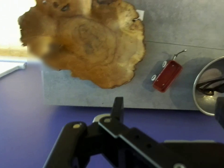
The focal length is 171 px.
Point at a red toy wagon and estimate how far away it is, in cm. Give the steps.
Pixel: (167, 77)
Edges: (162, 63), (178, 75)
Size in pixels = sqrt((178 - 162)**2 + (75 - 63)**2) = 20 px
True size ~ 6.2 cm
Depth = focal length * true size / size in pixels = 171 * 6.2 / 20 = 53.0 cm
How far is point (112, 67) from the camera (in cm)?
50.6
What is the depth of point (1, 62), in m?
0.984
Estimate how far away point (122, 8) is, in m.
0.431
